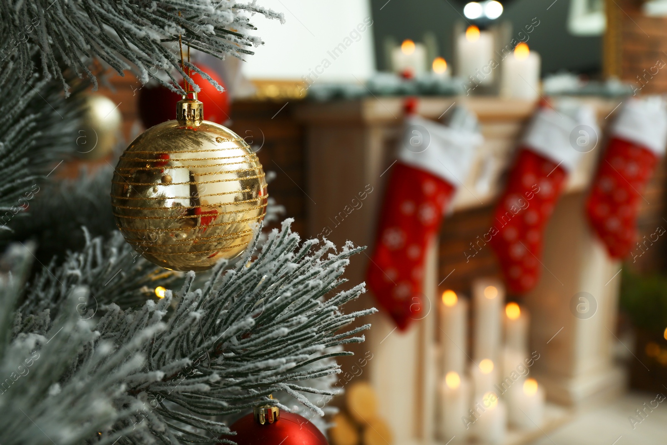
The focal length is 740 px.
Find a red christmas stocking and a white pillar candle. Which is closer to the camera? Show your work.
Red christmas stocking: pixel (417, 209), depth ~ 134.6 cm
White pillar candle: pixel (453, 332), depth ~ 164.3 cm
Compare the depths: 134.6 < 164.3
Answer: red christmas stocking
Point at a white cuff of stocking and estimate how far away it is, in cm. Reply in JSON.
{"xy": [438, 149], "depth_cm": 135.0}
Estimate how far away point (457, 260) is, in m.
1.821
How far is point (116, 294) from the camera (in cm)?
69.4
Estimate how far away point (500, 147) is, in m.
1.557
